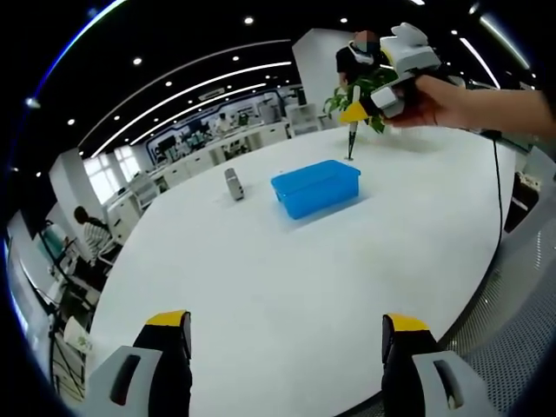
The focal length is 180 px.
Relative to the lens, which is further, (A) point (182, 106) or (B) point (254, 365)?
(A) point (182, 106)

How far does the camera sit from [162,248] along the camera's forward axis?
15.56 inches

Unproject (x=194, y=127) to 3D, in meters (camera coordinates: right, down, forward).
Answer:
(-2.784, -2.922, 4.343)

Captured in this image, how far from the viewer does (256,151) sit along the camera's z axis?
983 mm

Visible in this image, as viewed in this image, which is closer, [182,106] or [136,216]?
[136,216]

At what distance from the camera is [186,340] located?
0.242ft

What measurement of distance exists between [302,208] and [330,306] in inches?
7.59

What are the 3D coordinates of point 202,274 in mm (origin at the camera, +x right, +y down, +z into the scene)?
(-148, 86, 286)

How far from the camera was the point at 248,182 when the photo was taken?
57.9 centimetres

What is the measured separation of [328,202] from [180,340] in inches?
13.08

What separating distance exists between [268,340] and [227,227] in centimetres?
27.4

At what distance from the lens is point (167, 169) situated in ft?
7.22

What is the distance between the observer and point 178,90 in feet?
9.86

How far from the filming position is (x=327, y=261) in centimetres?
24.9

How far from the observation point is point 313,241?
0.29m

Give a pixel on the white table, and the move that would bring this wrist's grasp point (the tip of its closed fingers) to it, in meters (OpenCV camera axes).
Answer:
(287, 261), offset (-0.005, -0.006, 0.155)

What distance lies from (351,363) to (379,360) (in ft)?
0.09

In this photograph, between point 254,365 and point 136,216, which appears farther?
point 136,216
